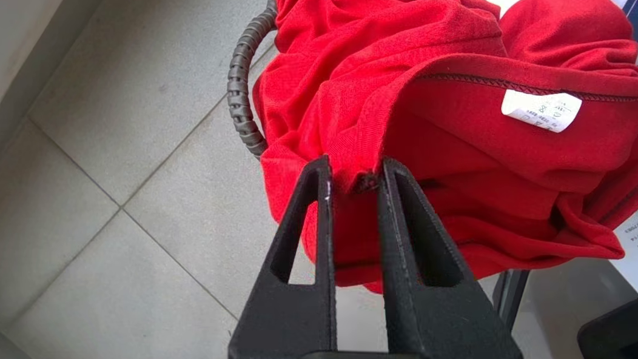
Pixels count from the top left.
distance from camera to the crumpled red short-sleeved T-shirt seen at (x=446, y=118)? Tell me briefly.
Looks like 16.7 centimetres.
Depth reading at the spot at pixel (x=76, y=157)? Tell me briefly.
Maybe 73.3 centimetres.
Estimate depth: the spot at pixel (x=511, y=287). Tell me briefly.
Maybe 41.4 centimetres.
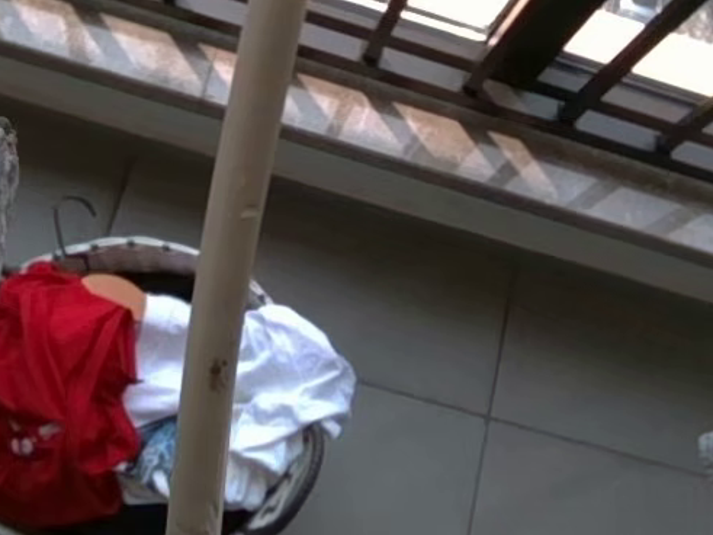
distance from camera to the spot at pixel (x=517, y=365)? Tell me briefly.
Looks like 137.9 centimetres.
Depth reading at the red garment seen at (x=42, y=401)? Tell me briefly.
Maybe 84.9 centimetres.
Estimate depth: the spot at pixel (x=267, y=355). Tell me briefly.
Maybe 96.6 centimetres.
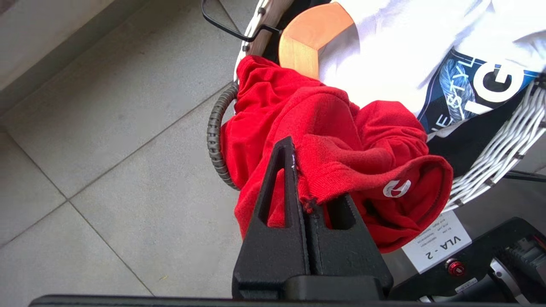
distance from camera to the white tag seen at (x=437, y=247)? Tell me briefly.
Looks like 44.3 centimetres.
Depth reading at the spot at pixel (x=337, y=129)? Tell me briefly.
Maybe 19.2 centimetres.
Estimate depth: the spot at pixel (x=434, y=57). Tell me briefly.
Maybe 27.9 centimetres.
